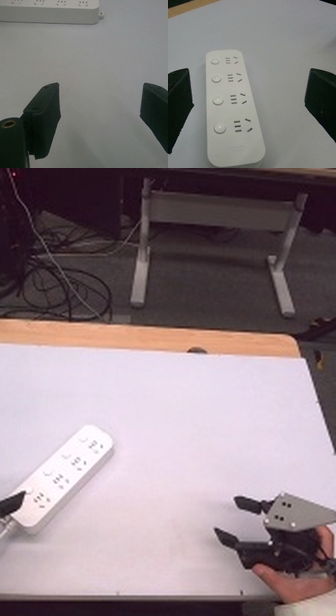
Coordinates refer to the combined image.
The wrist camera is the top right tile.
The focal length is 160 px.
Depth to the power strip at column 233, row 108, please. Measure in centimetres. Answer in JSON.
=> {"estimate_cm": 22.0}
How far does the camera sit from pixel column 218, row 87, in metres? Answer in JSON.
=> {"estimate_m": 0.242}
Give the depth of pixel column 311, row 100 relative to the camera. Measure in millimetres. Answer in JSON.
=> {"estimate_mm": 105}
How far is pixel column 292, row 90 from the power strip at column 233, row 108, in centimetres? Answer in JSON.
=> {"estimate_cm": 12.3}
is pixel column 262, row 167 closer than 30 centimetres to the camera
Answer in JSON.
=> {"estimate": true}
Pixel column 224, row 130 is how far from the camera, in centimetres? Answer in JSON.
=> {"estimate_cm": 19.6}
